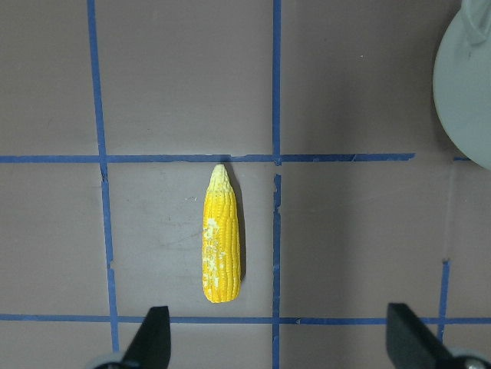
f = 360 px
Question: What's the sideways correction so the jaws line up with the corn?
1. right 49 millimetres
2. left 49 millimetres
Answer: 2. left 49 millimetres

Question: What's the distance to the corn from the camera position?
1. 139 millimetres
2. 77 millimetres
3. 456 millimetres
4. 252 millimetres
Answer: 3. 456 millimetres

